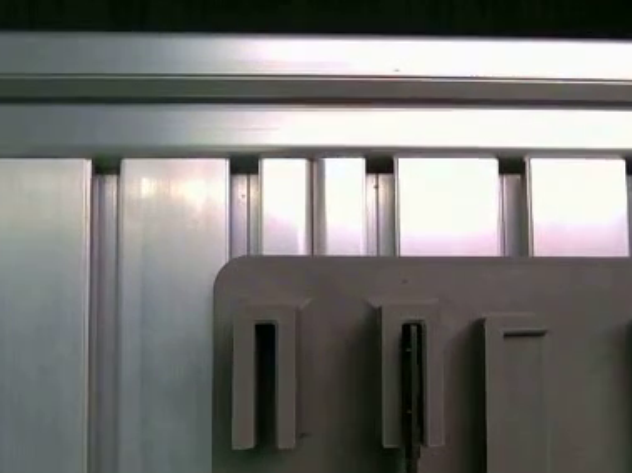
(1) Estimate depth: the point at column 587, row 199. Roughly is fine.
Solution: Around 193 millimetres
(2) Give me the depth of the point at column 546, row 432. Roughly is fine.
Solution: Around 170 millimetres
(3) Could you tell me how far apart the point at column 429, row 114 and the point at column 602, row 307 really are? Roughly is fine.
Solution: Around 76 millimetres
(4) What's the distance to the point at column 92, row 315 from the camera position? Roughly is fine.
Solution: Around 191 millimetres
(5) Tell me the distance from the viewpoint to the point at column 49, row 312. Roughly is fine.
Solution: Around 191 millimetres
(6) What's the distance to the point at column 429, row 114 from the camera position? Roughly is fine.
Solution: Around 198 millimetres
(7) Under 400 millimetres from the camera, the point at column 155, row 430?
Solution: Yes
